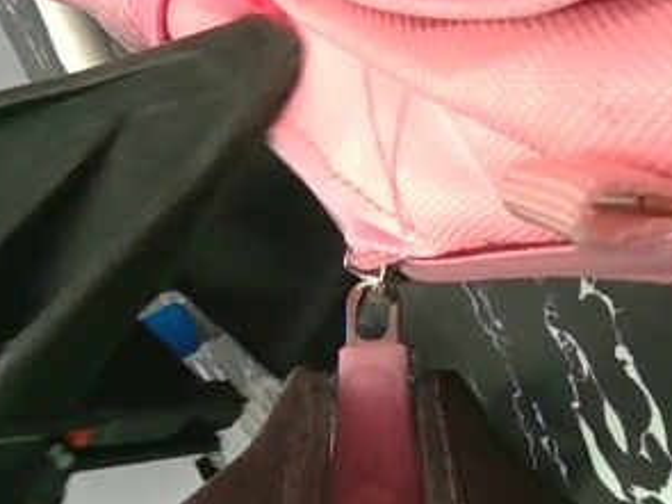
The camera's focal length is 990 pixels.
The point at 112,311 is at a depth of 17.6 cm.
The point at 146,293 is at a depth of 17.9 cm.
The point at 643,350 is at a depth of 22.9 cm.
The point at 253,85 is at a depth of 16.7 cm.
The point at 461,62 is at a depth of 13.2 cm.
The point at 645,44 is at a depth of 11.3 cm.
